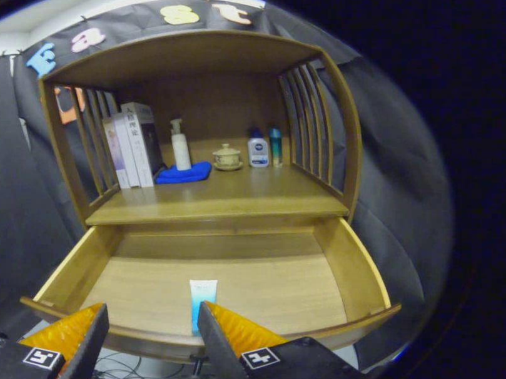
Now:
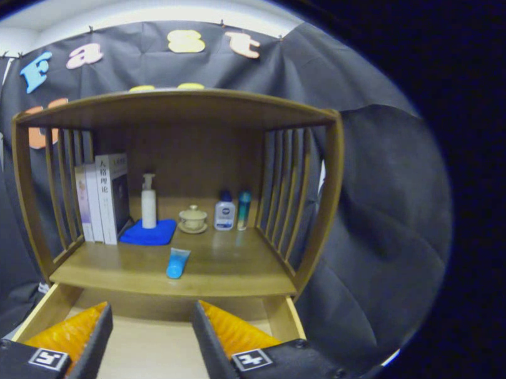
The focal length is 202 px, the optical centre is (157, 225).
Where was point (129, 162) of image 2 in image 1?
[154, 114]
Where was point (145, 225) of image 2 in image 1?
[180, 167]
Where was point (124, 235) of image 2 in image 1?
[160, 176]
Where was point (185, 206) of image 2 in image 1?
[217, 147]
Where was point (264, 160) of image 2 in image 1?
[283, 99]
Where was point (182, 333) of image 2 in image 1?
[233, 268]
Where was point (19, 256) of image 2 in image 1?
[58, 233]
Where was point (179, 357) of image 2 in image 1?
[233, 295]
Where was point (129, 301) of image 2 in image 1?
[173, 242]
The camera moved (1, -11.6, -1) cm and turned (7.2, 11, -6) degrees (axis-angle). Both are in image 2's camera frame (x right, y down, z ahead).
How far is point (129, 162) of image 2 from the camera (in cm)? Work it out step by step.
In image 1: (154, 114)
Lens distortion: too large to triangulate
Depth by eye ≈ 59.5 cm
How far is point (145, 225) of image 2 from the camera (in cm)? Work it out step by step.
In image 1: (180, 167)
Lens distortion: too large to triangulate
Depth by eye ≈ 61.9 cm
